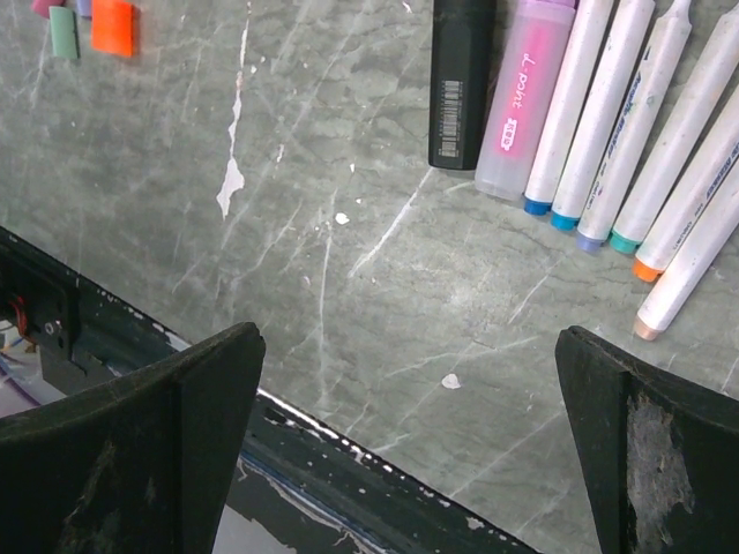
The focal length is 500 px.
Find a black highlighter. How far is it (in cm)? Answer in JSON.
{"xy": [462, 81], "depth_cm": 21.4}
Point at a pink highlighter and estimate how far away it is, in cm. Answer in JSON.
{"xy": [530, 97], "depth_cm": 20.4}
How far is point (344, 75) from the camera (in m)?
0.25
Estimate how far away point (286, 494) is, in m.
0.35
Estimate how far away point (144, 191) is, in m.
0.34
